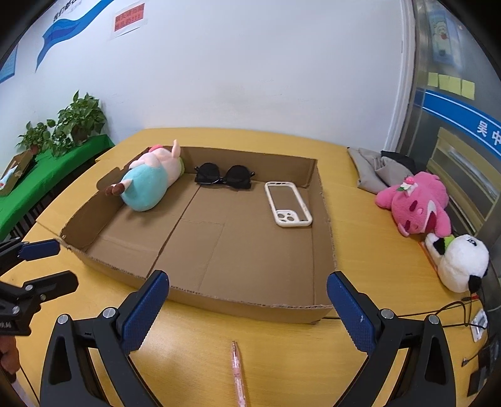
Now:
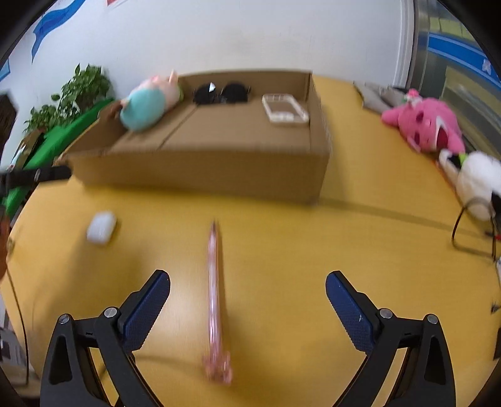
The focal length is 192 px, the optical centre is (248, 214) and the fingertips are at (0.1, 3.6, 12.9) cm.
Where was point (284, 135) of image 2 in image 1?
[288, 240]
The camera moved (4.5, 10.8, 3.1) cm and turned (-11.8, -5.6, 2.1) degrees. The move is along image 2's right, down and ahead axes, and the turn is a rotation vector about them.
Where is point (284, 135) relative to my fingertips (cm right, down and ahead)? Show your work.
Match in image 1: (288, 240)
Lens distortion: too large to triangulate
Estimated depth ≈ 29.7 cm
Right of the camera ≈ 6.1 cm
Down from the camera ≈ -13.3 cm
From the fingertips = (right, down, depth) - fingertips = (6.1, -13.3, 29.7) - (0.1, 3.6, 12.9) = (6.0, -16.9, 16.8) cm
Would closing now pinch that exact spot? no
